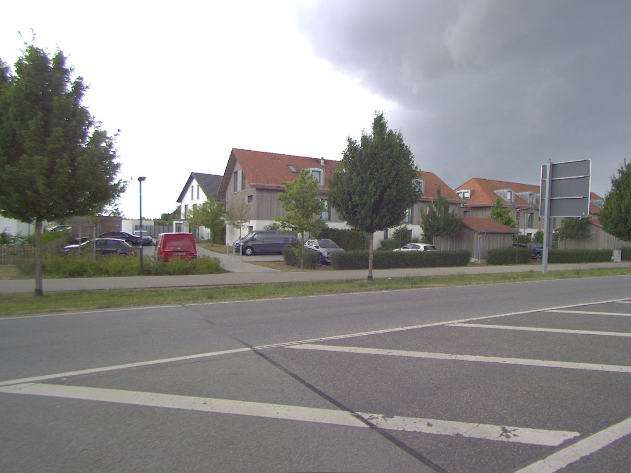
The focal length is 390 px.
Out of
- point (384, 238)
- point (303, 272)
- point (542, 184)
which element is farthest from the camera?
point (384, 238)

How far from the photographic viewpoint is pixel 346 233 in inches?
1502

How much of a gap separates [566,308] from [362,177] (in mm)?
9645

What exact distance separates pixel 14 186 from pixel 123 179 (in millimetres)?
2833

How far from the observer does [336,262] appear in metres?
22.6

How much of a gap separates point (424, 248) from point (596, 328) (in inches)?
774

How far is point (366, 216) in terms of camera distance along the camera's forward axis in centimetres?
1571

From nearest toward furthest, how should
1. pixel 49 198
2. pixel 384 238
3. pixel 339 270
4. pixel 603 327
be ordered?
pixel 603 327, pixel 49 198, pixel 339 270, pixel 384 238

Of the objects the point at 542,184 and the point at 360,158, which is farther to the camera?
the point at 542,184

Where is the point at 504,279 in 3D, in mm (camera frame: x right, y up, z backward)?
(6923, -1500, -13959)

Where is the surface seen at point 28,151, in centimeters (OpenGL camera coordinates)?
(-739, 211, -1022)

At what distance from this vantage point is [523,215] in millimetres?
56165

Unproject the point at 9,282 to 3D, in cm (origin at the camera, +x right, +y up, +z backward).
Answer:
(-1043, -149, -1352)

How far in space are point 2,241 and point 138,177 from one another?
8.13 m

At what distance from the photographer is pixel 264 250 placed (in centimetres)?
3298

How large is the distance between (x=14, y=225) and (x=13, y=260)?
28.5ft

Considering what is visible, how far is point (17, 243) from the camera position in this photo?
1951 cm

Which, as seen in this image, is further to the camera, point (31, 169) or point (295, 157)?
point (295, 157)

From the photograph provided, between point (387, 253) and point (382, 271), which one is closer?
point (382, 271)

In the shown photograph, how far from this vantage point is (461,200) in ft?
189

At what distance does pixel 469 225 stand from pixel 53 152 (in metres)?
28.8

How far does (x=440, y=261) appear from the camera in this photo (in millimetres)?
26847

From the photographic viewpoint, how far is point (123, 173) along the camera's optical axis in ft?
39.7
